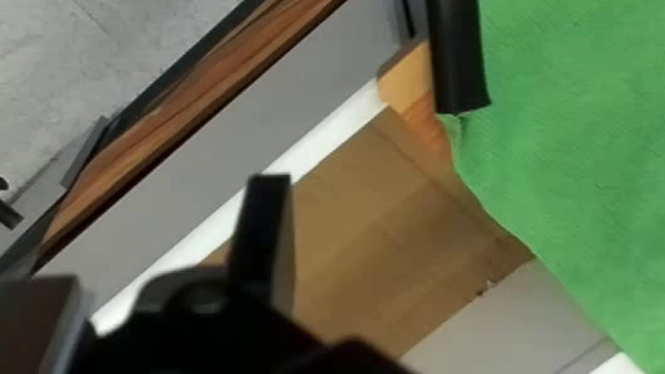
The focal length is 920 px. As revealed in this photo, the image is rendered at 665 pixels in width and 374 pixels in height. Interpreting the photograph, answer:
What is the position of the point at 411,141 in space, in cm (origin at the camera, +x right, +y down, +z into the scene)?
(3.8, -2.2, 44.0)

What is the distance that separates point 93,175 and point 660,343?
1.487 feet

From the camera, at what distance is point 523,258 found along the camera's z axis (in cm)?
47.5

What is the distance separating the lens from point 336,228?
466mm

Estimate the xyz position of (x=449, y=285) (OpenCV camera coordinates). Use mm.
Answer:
(61, 51, 487)

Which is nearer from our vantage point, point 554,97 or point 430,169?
point 554,97

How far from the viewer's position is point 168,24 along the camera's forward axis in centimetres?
91.2

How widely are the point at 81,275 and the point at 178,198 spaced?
7.5 cm

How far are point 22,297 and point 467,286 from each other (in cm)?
39.0

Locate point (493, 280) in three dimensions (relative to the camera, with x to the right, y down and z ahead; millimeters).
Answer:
(84, 48, 483)

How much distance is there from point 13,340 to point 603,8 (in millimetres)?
256

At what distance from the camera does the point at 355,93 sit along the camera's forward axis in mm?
357

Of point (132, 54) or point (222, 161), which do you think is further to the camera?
point (132, 54)

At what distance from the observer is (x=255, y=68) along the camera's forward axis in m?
0.56

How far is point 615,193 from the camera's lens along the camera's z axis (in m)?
0.34

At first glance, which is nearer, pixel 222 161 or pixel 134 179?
pixel 222 161

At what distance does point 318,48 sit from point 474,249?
5.13 inches

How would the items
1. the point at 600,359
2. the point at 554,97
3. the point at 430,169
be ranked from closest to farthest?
the point at 554,97, the point at 600,359, the point at 430,169

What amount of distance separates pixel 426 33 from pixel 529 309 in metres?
0.18

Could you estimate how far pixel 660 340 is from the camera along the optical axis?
363 mm

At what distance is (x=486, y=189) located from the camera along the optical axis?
33.9cm

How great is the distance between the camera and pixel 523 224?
347mm

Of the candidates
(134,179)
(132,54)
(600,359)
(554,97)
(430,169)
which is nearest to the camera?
(554,97)
